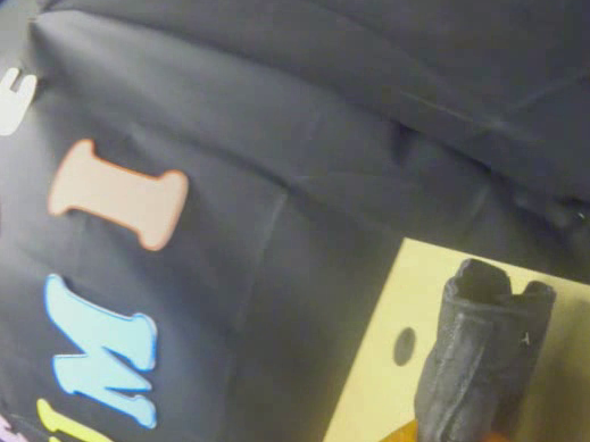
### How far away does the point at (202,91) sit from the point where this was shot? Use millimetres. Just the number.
711

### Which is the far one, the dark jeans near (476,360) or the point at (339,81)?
point at (339,81)

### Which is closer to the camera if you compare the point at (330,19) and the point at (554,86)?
point at (554,86)

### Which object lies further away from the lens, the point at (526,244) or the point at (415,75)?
point at (526,244)

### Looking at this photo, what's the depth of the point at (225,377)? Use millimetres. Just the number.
691

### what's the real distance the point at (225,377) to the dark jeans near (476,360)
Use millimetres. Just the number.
704

